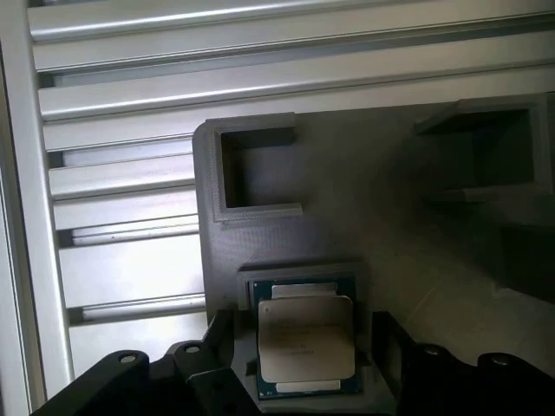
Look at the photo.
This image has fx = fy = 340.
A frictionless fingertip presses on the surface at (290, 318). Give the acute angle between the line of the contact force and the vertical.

3 degrees.

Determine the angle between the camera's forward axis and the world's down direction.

2 degrees.

